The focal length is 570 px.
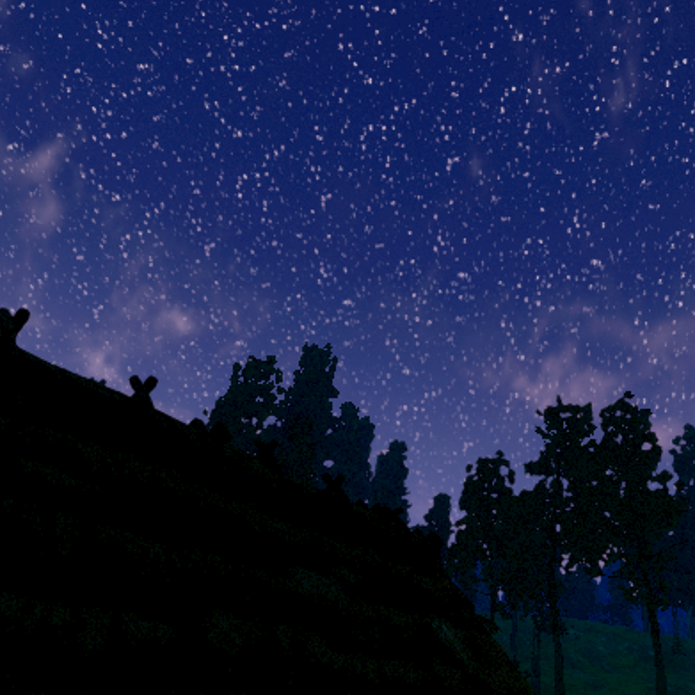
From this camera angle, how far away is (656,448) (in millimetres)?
65059

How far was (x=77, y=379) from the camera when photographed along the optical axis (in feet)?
19.9

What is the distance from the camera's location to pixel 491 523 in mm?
70260

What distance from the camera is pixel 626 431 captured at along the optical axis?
69711 mm

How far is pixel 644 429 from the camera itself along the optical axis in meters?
69.6

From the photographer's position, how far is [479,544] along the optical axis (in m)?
69.8

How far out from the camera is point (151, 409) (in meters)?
6.61
